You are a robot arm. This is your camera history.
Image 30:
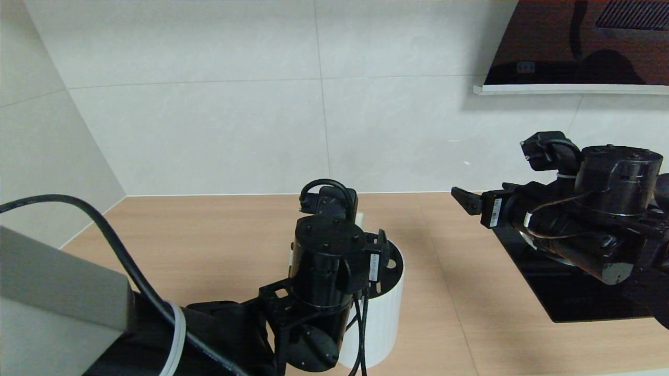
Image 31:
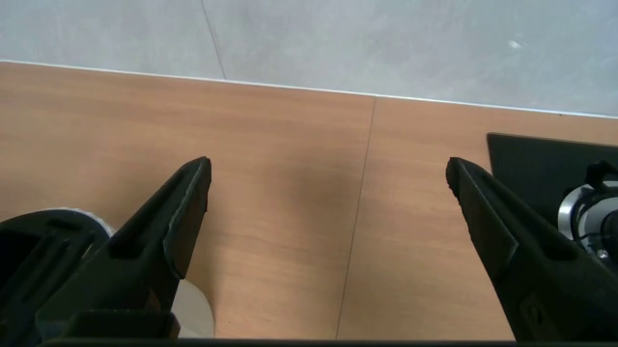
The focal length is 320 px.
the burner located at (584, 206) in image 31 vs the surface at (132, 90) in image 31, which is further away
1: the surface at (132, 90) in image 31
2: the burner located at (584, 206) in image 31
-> 1: the surface at (132, 90) in image 31
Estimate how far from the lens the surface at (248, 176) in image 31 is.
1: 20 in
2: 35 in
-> 1: 20 in
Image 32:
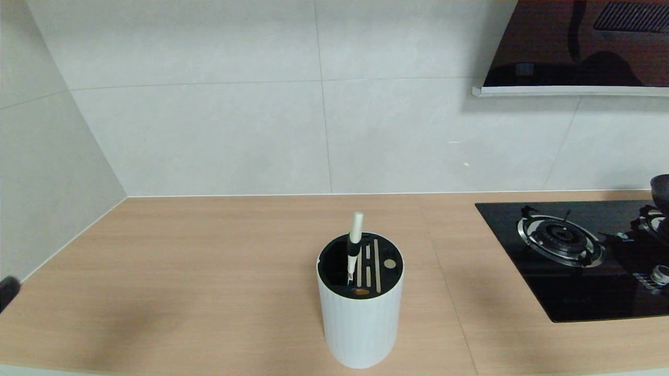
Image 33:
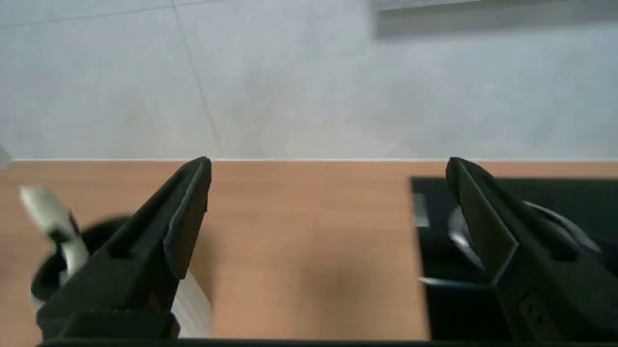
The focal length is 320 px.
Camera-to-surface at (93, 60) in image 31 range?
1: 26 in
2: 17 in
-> 1: 26 in
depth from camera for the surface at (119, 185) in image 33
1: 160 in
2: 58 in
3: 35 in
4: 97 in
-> 3: 35 in
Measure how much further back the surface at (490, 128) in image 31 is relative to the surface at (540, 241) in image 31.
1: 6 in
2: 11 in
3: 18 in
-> 3: 18 in
